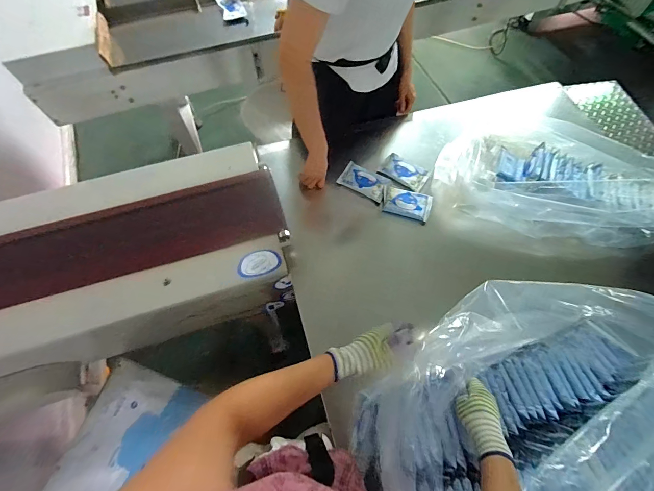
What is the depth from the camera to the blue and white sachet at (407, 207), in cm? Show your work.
Edge pixels: (383, 198), (430, 210)
True size across the line of sight ≈ 14.1 cm
Apparent size = √((430 − 383)² + (210 − 198)²) = 49 px
Focal length ≈ 320 px
Depth = focal length × true size / apparent size = 320 × 14.1 / 49 = 92.1 cm
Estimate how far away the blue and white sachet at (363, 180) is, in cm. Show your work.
Edge pixels: (340, 174), (383, 197)
True size across the line of sight ≈ 14.4 cm
Apparent size = √((383 − 340)² + (197 − 174)²) = 49 px
Depth = focal length × true size / apparent size = 320 × 14.4 / 49 = 94.0 cm
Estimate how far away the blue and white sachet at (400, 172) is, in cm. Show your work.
Edge pixels: (383, 161), (425, 183)
True size across the line of sight ≈ 14.2 cm
Apparent size = √((425 − 383)² + (183 − 161)²) = 47 px
Depth = focal length × true size / apparent size = 320 × 14.2 / 47 = 96.7 cm
